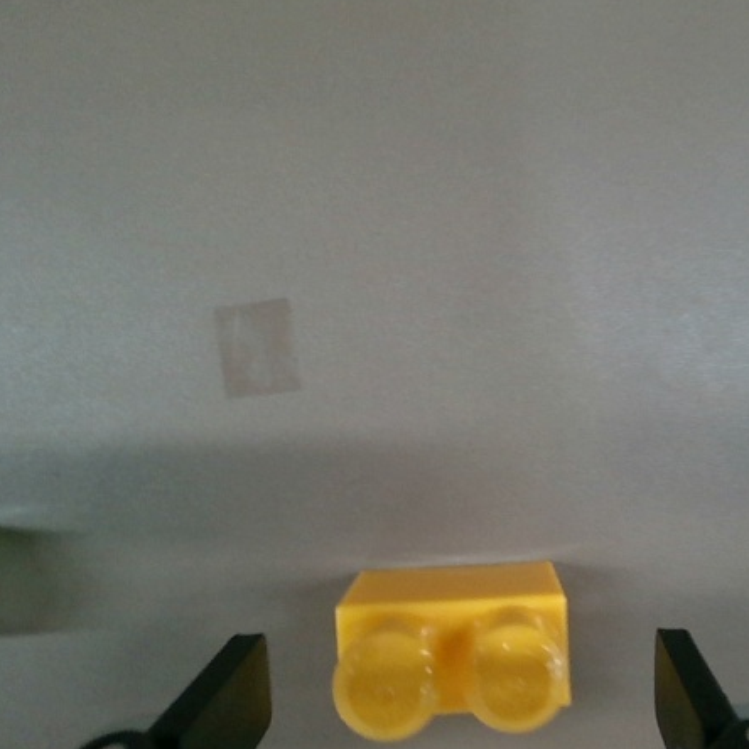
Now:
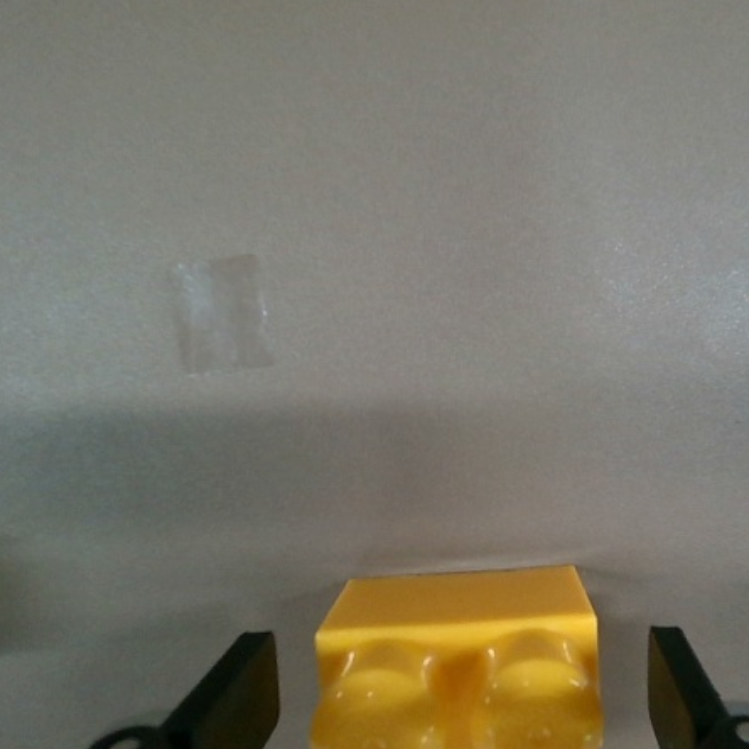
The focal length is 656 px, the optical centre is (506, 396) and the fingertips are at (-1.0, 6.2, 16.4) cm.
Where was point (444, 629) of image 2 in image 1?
[440, 605]
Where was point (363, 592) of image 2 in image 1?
[374, 579]
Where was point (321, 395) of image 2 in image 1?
[340, 415]
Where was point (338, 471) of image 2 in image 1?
[353, 479]
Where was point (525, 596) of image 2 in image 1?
[507, 582]
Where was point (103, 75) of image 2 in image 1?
[165, 151]
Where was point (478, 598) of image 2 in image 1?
[468, 584]
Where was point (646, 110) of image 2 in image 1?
[613, 182]
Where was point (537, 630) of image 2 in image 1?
[516, 607]
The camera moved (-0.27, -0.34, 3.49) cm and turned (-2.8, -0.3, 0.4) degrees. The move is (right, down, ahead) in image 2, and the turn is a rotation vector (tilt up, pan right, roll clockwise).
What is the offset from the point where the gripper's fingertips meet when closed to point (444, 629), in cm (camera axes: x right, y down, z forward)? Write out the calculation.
Same point in image 1: (440, 605)
Lens distortion: small
Without the rotation = (440, 605) rotated by (2.8, 0.3, -0.4) degrees = (446, 571)
Disparity in y = 571 - 629 = -58 px
Pixels from centre = 571 - 396 = 175 px
Depth = (focal length * move down - pixels from centre * move ahead) / disparity = (656 * (-0.34) - 175 * 3.49) / (-58) = (-223.04 - 610.75) / (-58) = -833.79 / (-58) = 14.4 cm
Right of the camera = (x - centre x) * depth / focal length = (444 - 506) * 14.4 / 656 = -1.4 cm
Down from the camera = (y - centre y) * depth / focal length = (629 - 396) * 14.4 / 656 = 5.1 cm
From the fingertips = (right, down, depth) - fingertips = (-1.4, 5.1, 14.4) - (-1.0, 6.2, 16.4) = (-0.4, -1.1, -2.0) cm
Between the fingers? maybe
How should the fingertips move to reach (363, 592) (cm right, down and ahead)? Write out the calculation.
Same point in image 1: (374, 579)
Lens distortion: small
Without the rotation = (374, 579) rotated by (2.8, 0.3, -0.4) degrees = (380, 546)
Disparity in y = 546 - 592 = -46 px
Pixels from centre = 546 - 396 = 150 px
Depth = (focal length * move down - pixels from centre * move ahead) / disparity = (656 * (-0.34) - 150 * 3.49) / (-46) = (-223.04 - 523.5) / (-46) = -746.54 / (-46) = 16.2 cm
Right of the camera = (x - centre x) * depth / focal length = (363 - 506) * 16.2 / 656 = -3.5 cm
Down from the camera = (y - centre y) * depth / focal length = (592 - 396) * 16.2 / 656 = 4.8 cm
From the fingertips = (right, down, depth) - fingertips = (-3.5, 4.8, 16.2) - (-1.0, 6.2, 16.4) = (-2.5, -1.4, -0.2) cm
Between the fingers? maybe
